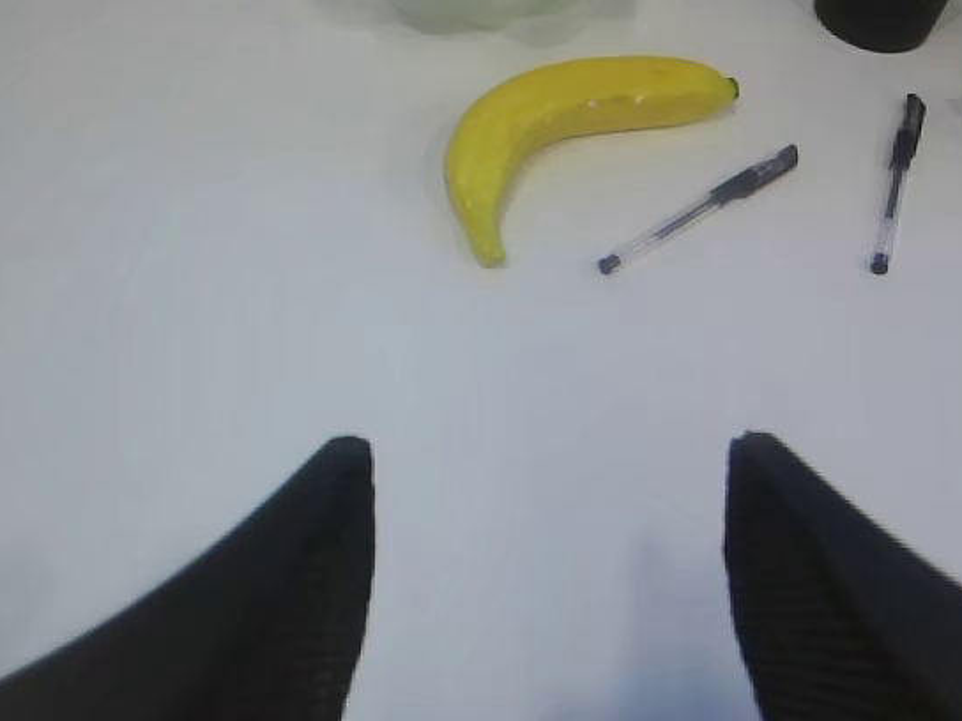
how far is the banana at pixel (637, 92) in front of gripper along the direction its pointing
382 mm.
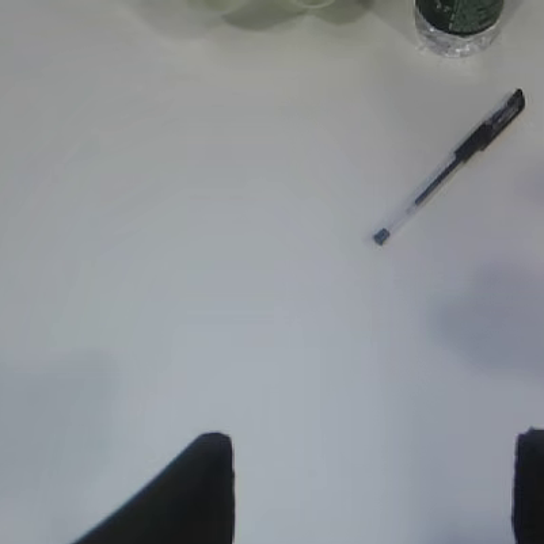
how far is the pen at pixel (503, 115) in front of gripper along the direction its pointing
374 mm.
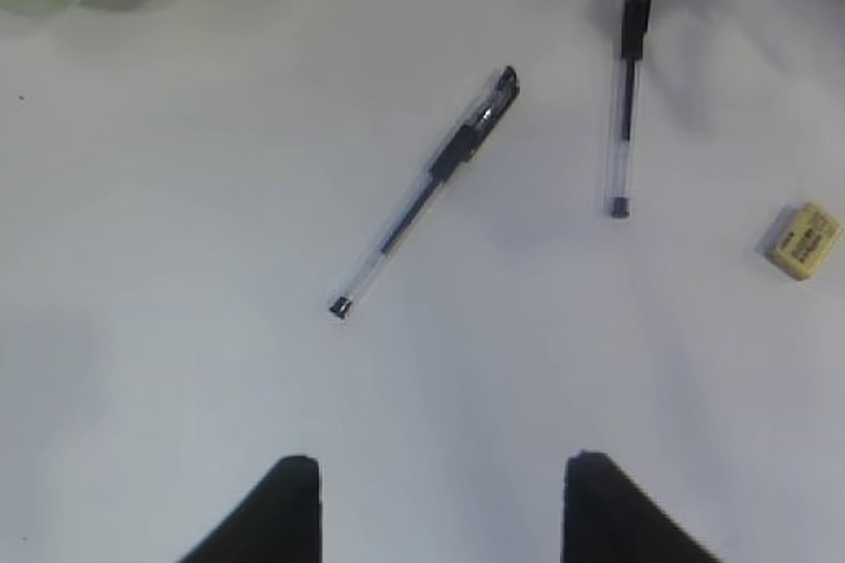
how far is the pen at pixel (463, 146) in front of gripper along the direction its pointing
286 mm.
